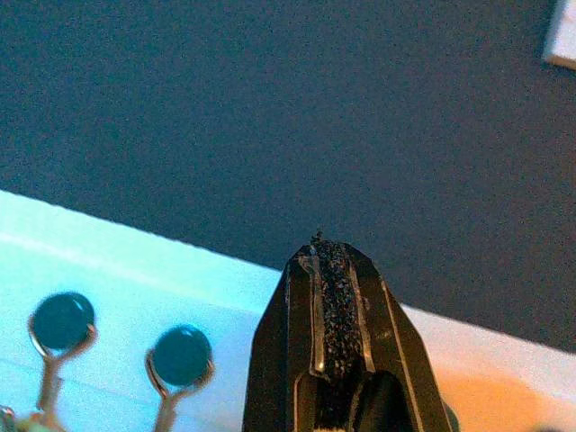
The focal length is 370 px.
Which has the larger depth value, pixel x=452, y=272 or pixel x=364, y=338?
pixel x=452, y=272
Say the depth of pixel x=283, y=112.
0.145 m.
Distance of pixel x=120, y=318 from the lens?
About 0.128 m from the camera.
Where along the depth axis is pixel x=261, y=225, counting from the camera?
0.140 m from the camera.
Find out if pixel x=462, y=207 is farther than 0.11 m from the camera
Reply YES or NO.
YES
